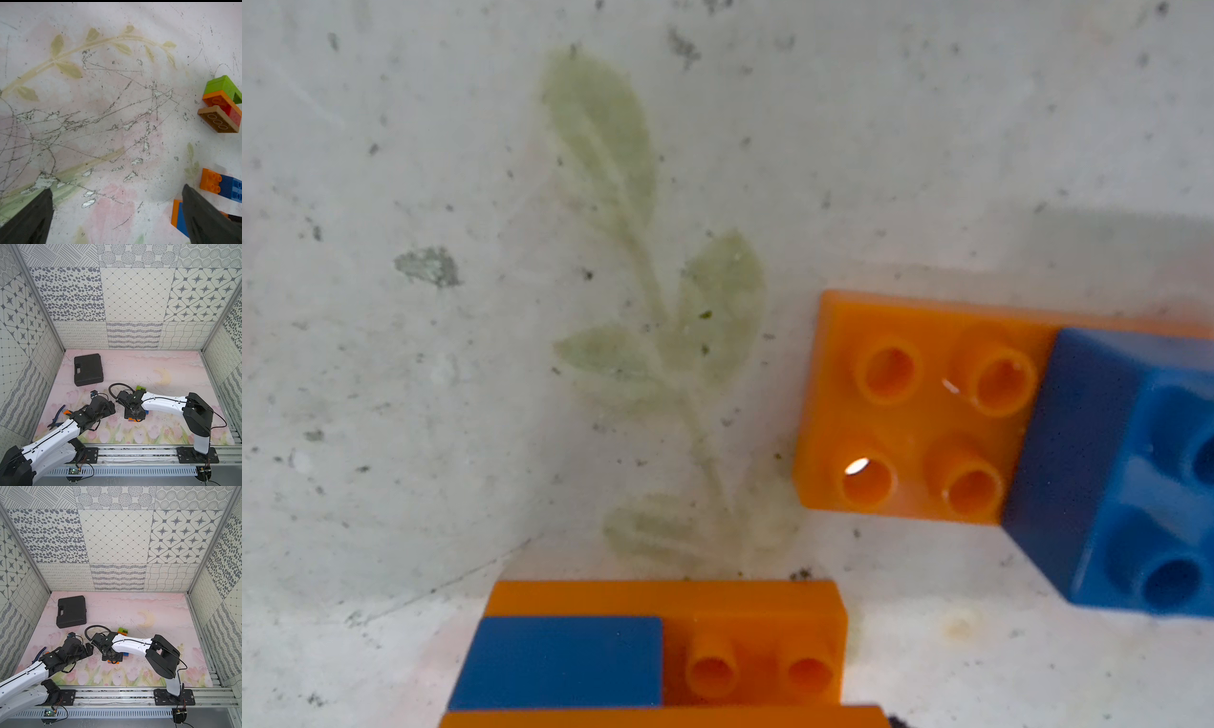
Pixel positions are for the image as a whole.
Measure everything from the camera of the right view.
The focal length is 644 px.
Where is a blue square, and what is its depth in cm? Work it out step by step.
Pixel: (561, 663)
Edges: (464, 663), (662, 663)
Size in pixels = 662 - 464 = 198 px
Physical size ≈ 3.1 cm
Depth = focal length · physical size / size in pixels = 644 · 3.1 / 198 = 10.1 cm
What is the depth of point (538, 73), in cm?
9.2
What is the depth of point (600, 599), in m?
0.115
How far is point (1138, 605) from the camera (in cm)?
8.0
